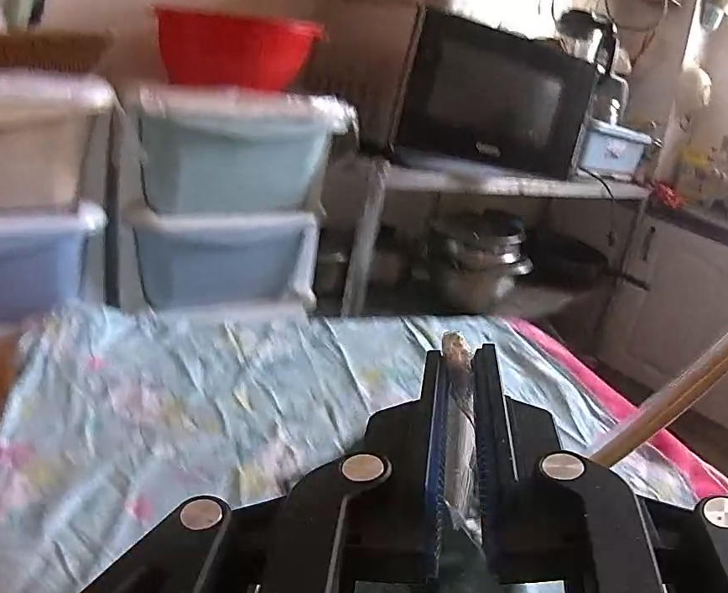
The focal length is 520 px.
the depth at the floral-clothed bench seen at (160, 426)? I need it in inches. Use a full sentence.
In camera coordinates, the floral-clothed bench seen at (160, 426) has a depth of 19.5 inches.
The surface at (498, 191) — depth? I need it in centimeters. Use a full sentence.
Along the camera's viewing axis, the surface at (498, 191) is 101.6 centimeters out.
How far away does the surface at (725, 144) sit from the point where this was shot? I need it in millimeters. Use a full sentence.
The camera is separated from the surface at (725, 144) by 1476 millimeters.
